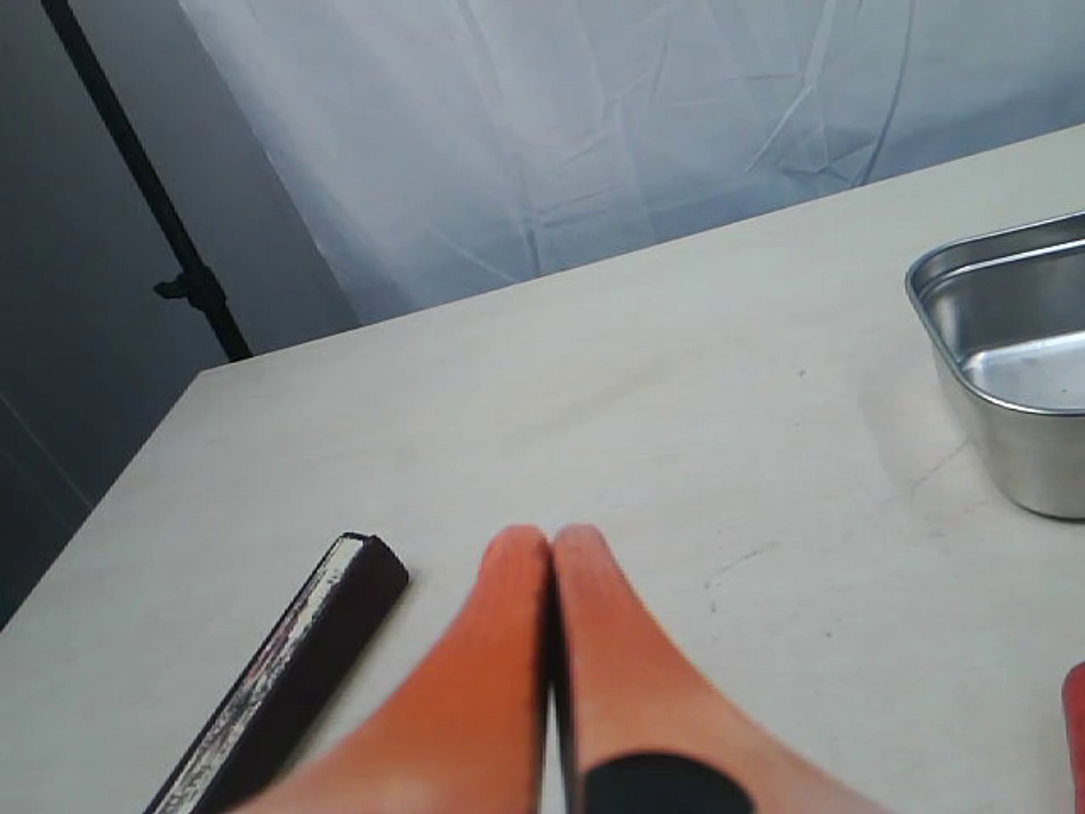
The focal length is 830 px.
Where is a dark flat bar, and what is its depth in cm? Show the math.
Pixel: (289, 670)
Edges: (247, 665), (317, 714)
Span in pixels = √((317 − 247)² + (714 − 665)²) = 85 px
Real span ≈ 3.8 cm
Distance from the camera = focal length × real span / span in pixels = 830 × 3.8 / 85 = 37.1 cm
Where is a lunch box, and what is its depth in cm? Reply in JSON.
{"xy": [1018, 373], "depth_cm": 41.5}
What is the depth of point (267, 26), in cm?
68.5
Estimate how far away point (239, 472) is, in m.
0.583
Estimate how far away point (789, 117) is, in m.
0.700
